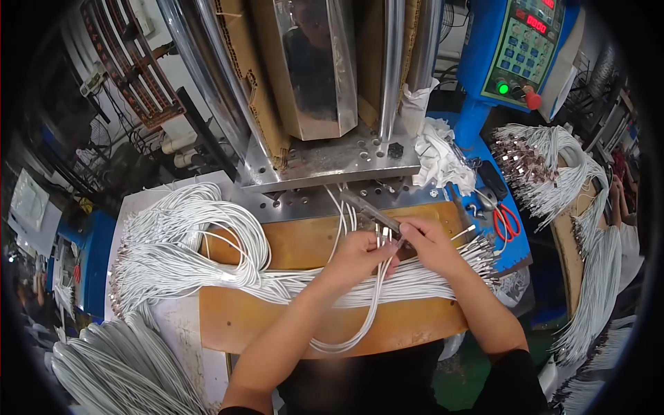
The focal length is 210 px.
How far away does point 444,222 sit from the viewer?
37.6 centimetres

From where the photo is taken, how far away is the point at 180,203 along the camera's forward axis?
0.442m

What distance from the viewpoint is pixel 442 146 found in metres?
0.405

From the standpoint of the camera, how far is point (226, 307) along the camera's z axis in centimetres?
34.1

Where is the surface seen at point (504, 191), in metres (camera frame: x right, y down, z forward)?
(0.414, -0.039, 0.369)

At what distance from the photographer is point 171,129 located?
0.932m

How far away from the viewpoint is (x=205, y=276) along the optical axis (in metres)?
0.328

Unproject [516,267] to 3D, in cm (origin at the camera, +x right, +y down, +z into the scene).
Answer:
(39.9, 12.6, 30.4)

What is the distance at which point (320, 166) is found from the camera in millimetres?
312

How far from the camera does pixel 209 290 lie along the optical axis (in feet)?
1.176

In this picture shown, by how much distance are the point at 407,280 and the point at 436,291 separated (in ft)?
0.193

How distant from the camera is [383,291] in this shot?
319 mm

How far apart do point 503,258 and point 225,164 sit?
619 mm

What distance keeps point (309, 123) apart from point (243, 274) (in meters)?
0.258

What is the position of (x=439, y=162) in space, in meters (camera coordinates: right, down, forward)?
(0.241, -0.099, 0.409)

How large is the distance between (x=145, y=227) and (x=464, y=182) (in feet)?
2.685
